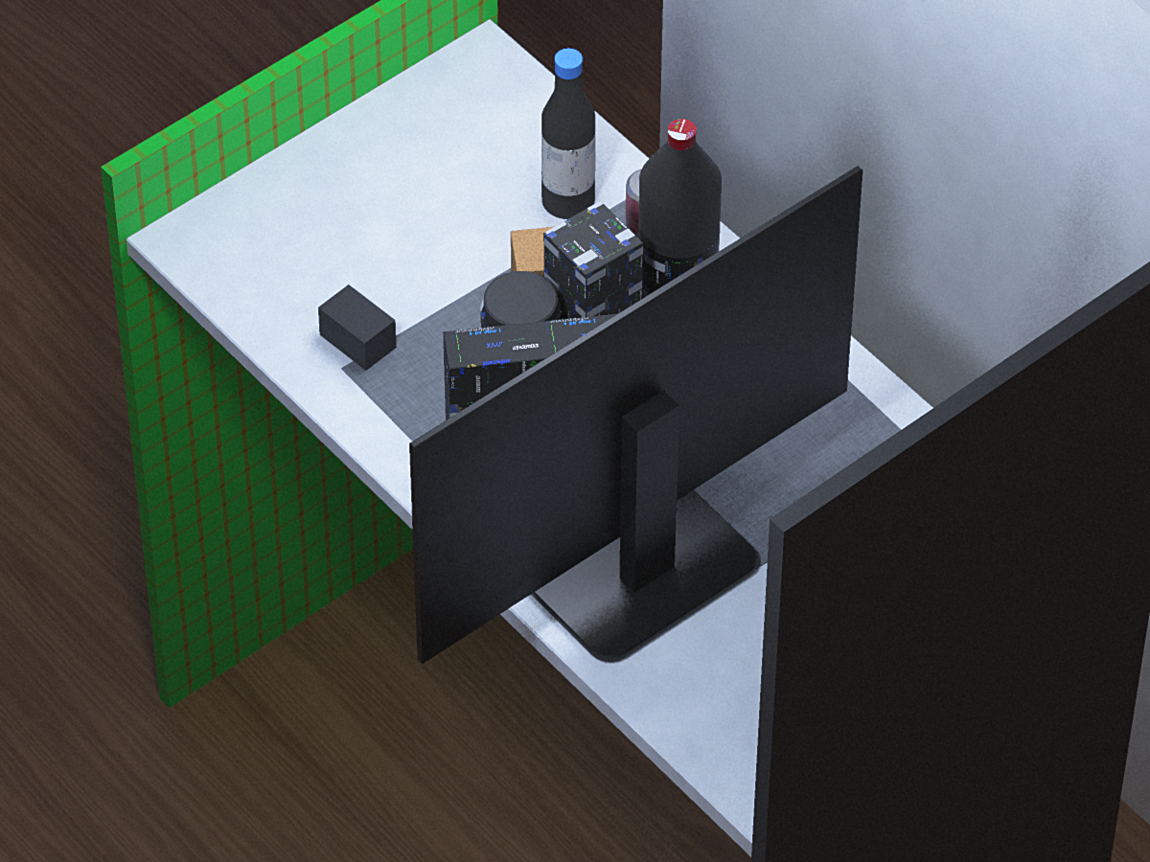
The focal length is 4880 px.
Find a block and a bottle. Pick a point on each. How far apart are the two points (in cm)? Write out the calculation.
Block: pixel (356, 327), depth ≈ 530.2 cm
Bottle: pixel (678, 208), depth ≈ 516.1 cm
Gap across the image ≈ 36.7 cm
Depth gap = 530.2 − 516.1 = 14.1 cm
Distance = √(gap across the image² + depth gap²) = √(36.7² + 14.1²) = 39.3 cm
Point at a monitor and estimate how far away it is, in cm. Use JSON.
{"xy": [635, 442], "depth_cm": 493.0}
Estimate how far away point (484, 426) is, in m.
4.765
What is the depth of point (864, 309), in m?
5.922
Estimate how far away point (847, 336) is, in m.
5.132
